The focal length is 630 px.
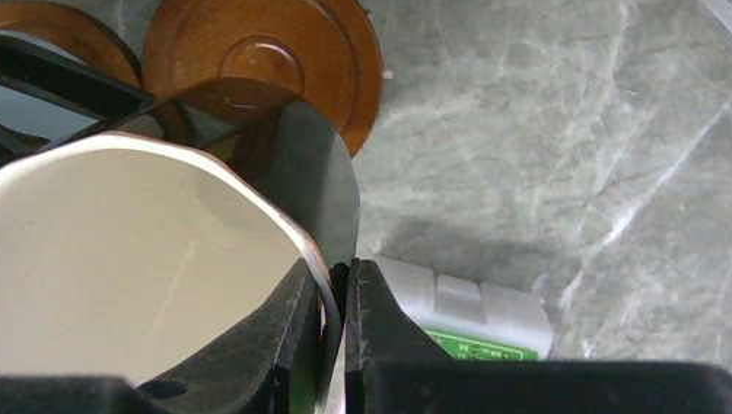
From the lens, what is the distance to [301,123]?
16.4 cm

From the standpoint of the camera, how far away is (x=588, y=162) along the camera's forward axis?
0.292 metres

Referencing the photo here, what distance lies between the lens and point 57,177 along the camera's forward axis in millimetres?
131

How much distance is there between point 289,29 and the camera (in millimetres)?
276

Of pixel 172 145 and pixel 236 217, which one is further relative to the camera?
pixel 236 217

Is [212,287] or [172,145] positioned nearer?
[172,145]

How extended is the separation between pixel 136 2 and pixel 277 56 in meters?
0.071

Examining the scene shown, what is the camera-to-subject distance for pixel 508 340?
0.276 meters

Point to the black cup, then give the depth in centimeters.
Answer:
(113,261), 16.3 centimeters

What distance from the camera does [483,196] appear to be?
0.301m

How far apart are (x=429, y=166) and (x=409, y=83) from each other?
1.58 inches

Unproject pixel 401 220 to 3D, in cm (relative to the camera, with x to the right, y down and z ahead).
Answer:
(1.7, 0.7, 30.8)

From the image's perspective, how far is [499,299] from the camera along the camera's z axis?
0.295 m

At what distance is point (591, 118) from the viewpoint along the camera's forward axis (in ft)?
0.940

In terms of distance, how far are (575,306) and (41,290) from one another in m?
0.247

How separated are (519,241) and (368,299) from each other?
210mm

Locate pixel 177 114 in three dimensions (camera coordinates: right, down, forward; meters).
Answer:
(-0.042, -0.021, 0.140)

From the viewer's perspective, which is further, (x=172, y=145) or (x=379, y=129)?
(x=379, y=129)
